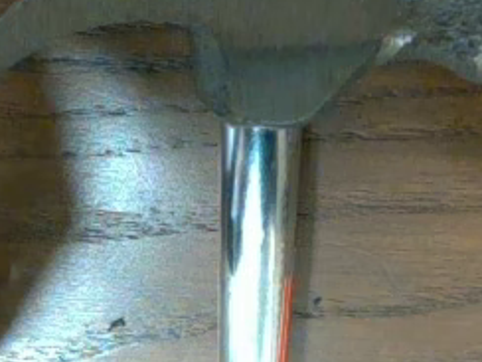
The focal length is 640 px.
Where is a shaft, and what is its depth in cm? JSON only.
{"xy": [261, 147], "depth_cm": 7.8}
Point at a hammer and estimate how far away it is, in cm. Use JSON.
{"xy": [309, 0], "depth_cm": 6.1}
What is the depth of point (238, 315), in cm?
9.2
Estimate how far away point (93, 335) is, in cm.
9.9
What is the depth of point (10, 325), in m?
0.098
